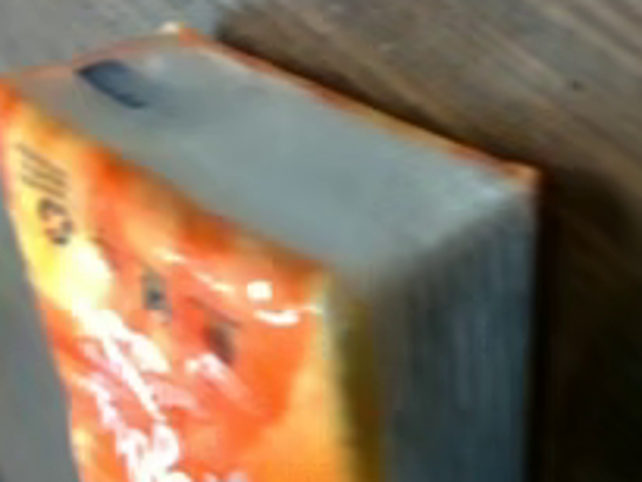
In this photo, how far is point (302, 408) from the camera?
0.077 meters

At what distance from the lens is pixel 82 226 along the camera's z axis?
0.303 ft

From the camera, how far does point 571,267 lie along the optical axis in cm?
8.8

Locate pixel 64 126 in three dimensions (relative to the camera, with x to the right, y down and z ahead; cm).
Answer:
(-2.3, -1.0, 9.3)

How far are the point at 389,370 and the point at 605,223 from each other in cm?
2.3

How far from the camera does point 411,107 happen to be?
94 mm

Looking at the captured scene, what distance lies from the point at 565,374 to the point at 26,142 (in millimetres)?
55

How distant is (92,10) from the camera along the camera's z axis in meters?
0.128

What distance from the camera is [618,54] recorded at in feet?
0.247

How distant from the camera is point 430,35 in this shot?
3.48 inches

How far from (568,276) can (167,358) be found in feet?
0.117

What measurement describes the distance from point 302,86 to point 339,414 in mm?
38

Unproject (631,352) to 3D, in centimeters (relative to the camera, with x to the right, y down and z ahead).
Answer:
(2.7, 0.9, 8.7)

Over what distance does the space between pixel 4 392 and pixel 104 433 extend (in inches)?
4.83

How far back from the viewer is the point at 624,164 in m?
0.079

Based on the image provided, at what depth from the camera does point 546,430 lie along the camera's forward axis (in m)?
0.099

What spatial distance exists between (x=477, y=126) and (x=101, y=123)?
0.111 feet

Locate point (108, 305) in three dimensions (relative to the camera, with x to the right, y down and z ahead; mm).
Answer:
(-19, 6, 95)

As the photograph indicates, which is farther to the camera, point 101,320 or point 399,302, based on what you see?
point 101,320
